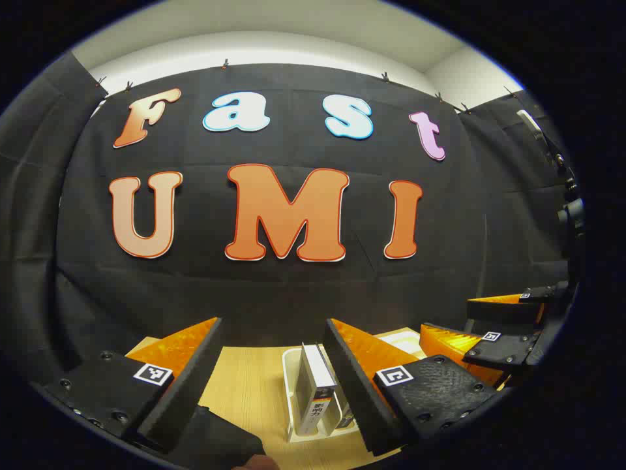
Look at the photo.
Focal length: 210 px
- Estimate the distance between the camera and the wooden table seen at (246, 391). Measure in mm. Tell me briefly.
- That's 383 millimetres.
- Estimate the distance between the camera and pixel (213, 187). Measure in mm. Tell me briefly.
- That's 524 millimetres.
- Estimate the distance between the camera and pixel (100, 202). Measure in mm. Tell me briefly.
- That's 433 millimetres.
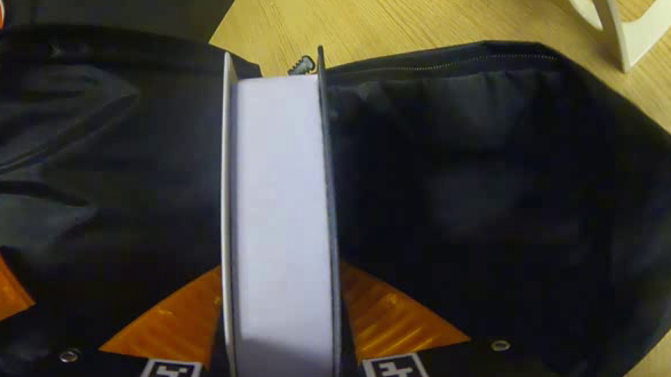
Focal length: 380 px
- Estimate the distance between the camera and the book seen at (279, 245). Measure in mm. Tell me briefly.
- That's 116 millimetres.
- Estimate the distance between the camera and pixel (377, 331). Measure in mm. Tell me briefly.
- That's 105 millimetres.
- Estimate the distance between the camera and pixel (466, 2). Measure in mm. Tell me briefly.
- That's 234 millimetres.
